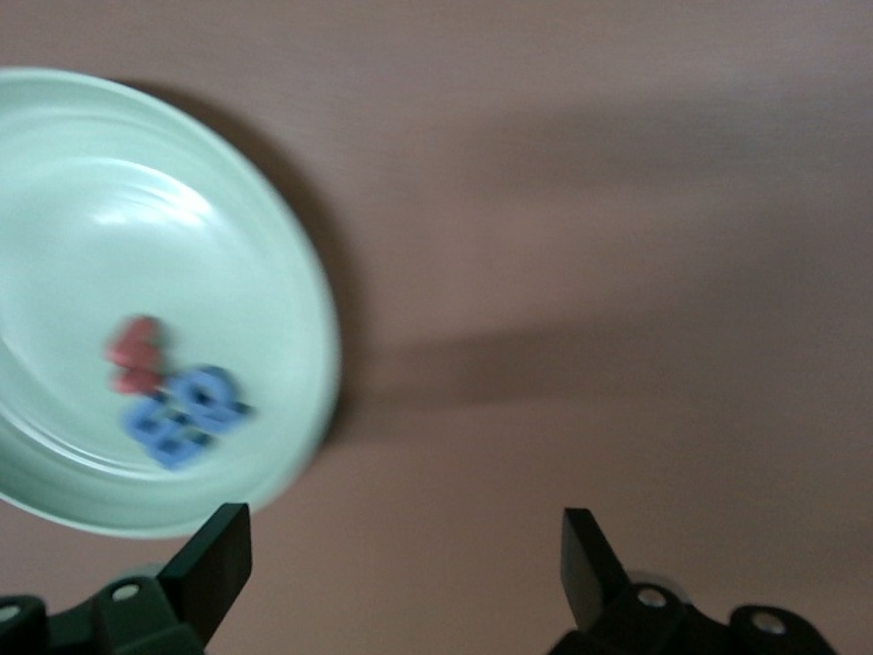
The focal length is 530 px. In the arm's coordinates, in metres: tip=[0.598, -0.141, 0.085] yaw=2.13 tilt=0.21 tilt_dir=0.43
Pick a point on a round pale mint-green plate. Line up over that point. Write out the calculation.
Round pale mint-green plate: at (134, 214)
Going straight down, the gripper lands at: (424, 408)
Error right in the picture ≈ -0.120 m
Error up in the picture ≈ 0.093 m
Picture right, in the arm's axes = (cos(yaw), sin(yaw)) = (cos(2.13), sin(2.13)) = (-0.531, 0.848)
Picture up, in the arm's axes = (-sin(yaw), cos(yaw)) = (-0.848, -0.531)
Move = error right * picture right + error up * picture up = -0.120 * (-0.531, 0.848) + 0.093 * (-0.848, -0.531) = (-0.015, -0.151) m
Goal = tip + move = (0.598, -0.141) + (-0.015, -0.151) = (0.583, -0.292) m
Length of the move = sqrt((-0.015)^2 + (-0.151)^2) = 0.152 m
Lined up to begin with (within 0.02 m)? 0.152 >= 0.02, so no
